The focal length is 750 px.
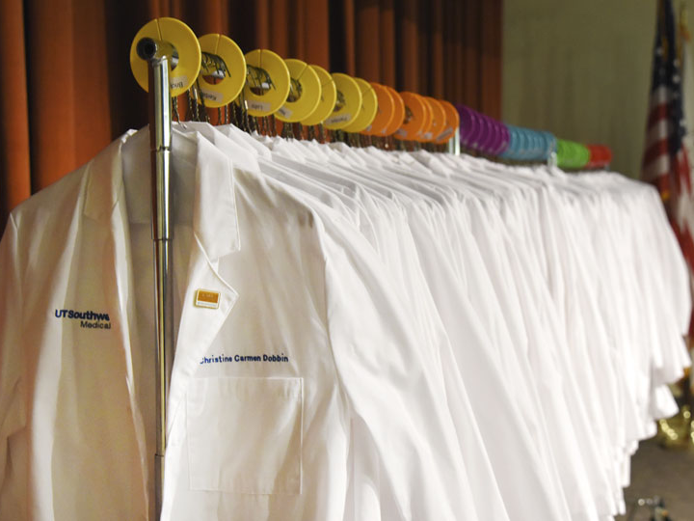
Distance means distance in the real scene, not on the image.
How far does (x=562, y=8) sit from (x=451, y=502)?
440 centimetres

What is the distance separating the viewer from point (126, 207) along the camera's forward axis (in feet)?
3.31

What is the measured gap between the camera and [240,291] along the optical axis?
1.00 meters

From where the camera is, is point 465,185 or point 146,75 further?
point 465,185

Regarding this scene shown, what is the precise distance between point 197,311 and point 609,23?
456 cm

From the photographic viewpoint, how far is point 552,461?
137 centimetres

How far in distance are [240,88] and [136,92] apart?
2.82ft

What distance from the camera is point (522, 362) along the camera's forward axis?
1396 millimetres

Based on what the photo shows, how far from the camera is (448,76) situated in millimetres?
3956

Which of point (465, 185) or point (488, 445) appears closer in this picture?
point (488, 445)

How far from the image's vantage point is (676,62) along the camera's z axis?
393cm

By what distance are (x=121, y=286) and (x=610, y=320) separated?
1.52 m

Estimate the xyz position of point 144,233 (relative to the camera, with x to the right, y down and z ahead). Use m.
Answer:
(-0.28, -0.04, 1.03)

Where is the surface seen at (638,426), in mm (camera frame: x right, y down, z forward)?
(812, 463, 2118)

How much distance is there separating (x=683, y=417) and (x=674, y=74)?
181 cm

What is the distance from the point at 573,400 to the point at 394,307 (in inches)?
31.8

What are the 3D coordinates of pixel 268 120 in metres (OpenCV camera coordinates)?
(-0.15, -0.27, 1.46)

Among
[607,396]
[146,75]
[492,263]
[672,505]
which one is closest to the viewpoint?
[146,75]

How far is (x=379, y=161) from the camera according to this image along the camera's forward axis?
1.60 meters

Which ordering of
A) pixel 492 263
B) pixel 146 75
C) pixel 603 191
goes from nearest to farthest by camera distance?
pixel 146 75 < pixel 492 263 < pixel 603 191

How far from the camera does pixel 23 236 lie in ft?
3.26

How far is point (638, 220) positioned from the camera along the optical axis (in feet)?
8.75
